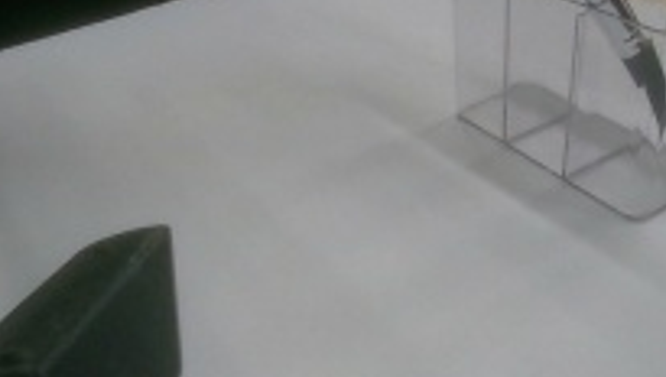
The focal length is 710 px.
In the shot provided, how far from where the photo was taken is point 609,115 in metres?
0.282

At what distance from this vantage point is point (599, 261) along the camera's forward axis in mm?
280

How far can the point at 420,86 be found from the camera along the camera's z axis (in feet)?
1.371

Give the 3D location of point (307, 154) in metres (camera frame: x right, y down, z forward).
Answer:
(-0.013, -0.017, 0.369)

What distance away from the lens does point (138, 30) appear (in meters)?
0.526

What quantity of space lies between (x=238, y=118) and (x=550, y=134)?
0.577ft

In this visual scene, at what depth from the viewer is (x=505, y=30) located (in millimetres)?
319

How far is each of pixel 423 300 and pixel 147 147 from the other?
0.629 ft

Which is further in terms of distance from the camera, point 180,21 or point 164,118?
point 180,21

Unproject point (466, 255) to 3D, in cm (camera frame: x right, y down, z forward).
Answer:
(5.6, 2.8, 29.1)

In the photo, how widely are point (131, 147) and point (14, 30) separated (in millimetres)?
849

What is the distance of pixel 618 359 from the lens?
238mm

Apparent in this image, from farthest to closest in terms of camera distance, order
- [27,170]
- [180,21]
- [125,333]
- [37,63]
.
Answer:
1. [180,21]
2. [37,63]
3. [27,170]
4. [125,333]

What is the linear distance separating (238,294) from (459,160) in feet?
0.428

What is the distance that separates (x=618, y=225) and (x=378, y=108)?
15.4cm

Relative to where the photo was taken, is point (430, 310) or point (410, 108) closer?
point (430, 310)

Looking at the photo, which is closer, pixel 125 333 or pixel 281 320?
pixel 125 333

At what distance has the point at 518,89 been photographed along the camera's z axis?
0.328 meters

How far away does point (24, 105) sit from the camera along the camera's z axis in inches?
17.61

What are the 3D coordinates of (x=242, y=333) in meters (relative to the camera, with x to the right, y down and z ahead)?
(-0.034, 0.055, 0.270)

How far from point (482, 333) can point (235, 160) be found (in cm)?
16.9

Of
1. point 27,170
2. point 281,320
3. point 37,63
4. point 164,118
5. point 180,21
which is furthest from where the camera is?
point 180,21

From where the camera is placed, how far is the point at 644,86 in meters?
0.260
